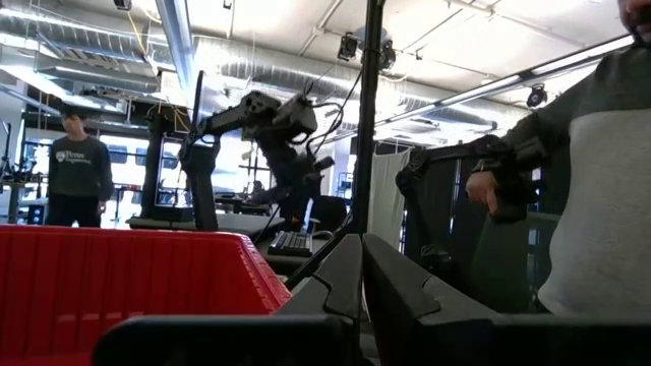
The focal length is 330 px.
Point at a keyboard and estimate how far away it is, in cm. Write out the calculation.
Location: (292, 243)
Edge pixels: (272, 242), (312, 245)
Apparent span = sqrt((312 - 272)^2 + (245 - 242)^2) = 40 px
Real span ≈ 14.9 cm
Depth = focal length * real span / apparent span = 330 * 14.9 / 40 = 122.9 cm
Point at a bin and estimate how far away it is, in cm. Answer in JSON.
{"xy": [89, 278], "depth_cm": 53.4}
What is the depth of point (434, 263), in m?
0.93
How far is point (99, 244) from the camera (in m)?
0.54
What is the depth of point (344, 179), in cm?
553.7
